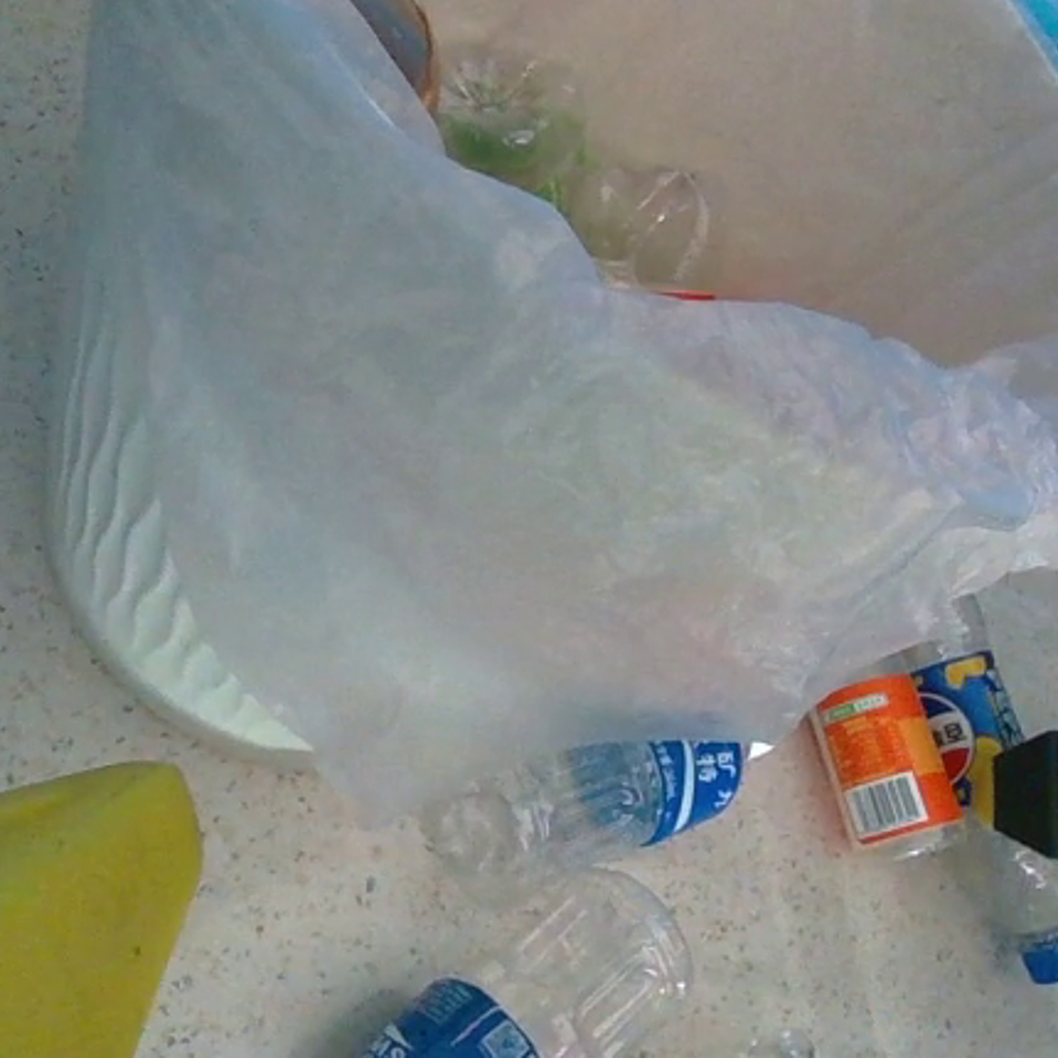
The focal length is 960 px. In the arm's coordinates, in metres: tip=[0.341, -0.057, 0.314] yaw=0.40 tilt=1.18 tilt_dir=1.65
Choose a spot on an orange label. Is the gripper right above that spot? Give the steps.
Orange label: pixel (884, 761)
Where the gripper would land: (96, 1013)
Offset right in the picture ≈ 0.313 m
Offset up in the picture ≈ 0.123 m
Picture right, in the arm's axes = (cos(yaw), sin(yaw)) = (cos(0.40), sin(0.40)) = (0.921, 0.389)
Picture up, in the arm's axes = (-sin(yaw), cos(yaw)) = (-0.389, 0.921)
Move = offset right × picture right + offset up × picture up = 0.313 × (0.921, 0.389) + 0.123 × (-0.389, 0.921) = (0.240, 0.235) m
New position = tip + move = (0.341, -0.057) + (0.240, 0.235) = (0.581, 0.178) m
Length of the move = √(0.240² + 0.235²) = 0.336 m
Lined up (within 0.02 m)? 0.336 ≥ 0.02, so no
